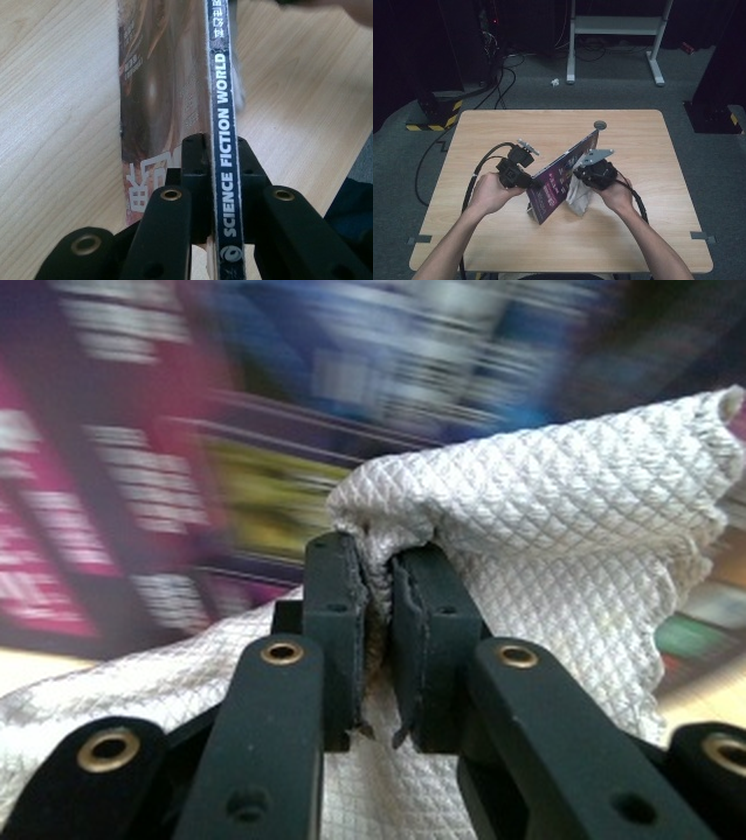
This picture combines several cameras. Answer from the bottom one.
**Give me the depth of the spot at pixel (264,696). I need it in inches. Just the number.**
2.4

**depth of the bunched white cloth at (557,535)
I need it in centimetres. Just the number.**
9.0

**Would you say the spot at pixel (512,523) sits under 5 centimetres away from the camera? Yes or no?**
No.

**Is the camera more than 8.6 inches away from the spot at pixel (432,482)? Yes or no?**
No.

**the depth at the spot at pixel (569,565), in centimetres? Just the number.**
10.0

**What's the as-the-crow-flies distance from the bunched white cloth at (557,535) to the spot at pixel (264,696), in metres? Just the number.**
0.058

